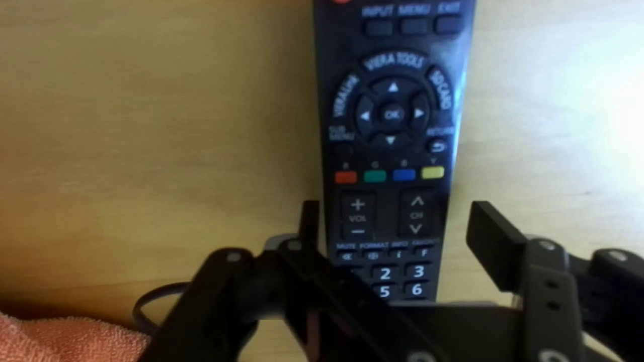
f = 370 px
Query: If you measured from the camera, would point (66, 271) or the remote control @ (389, 151) be closer?
Result: the remote control @ (389, 151)
Query: From where the camera is, is point (14, 302) the more distant one compared to the volume keys @ (357, 217)?
Result: yes
Query: camera to point (204, 130) distance pls
Result: 0.15 m
Query: What depth would a depth sensor at the camera report for point (176, 77)?
Result: 0.14 m
Query: Distance of point (207, 60) from the lens?
Result: 0.14 m
